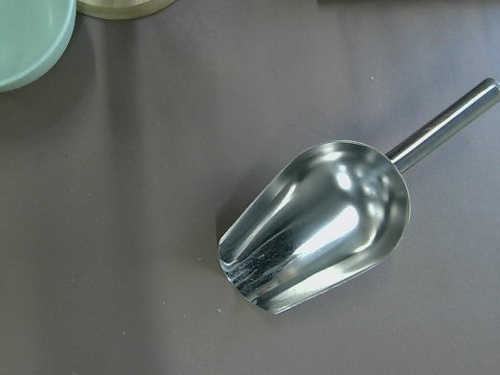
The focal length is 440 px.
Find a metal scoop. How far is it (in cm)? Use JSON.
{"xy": [332, 214], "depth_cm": 33.7}
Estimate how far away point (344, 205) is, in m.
0.337
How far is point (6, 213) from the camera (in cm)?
34.3
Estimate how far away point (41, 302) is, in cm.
34.0
